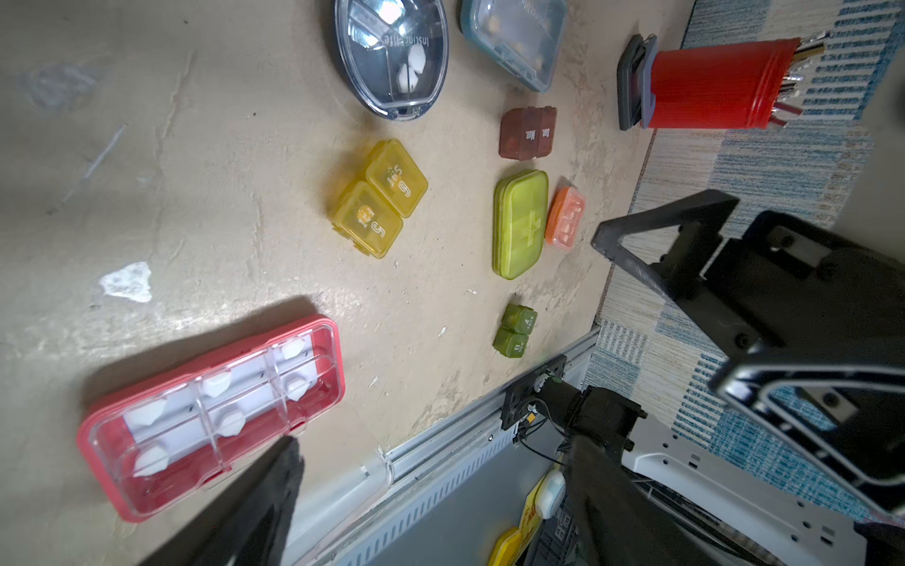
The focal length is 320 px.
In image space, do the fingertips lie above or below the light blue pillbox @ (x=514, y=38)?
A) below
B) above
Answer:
A)
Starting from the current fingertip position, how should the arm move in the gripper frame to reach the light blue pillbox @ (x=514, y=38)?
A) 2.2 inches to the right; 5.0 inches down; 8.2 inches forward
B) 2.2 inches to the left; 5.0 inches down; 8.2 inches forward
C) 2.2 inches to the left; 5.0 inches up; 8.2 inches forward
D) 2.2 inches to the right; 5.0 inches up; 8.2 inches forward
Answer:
D)
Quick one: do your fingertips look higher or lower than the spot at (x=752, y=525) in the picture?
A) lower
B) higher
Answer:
B)
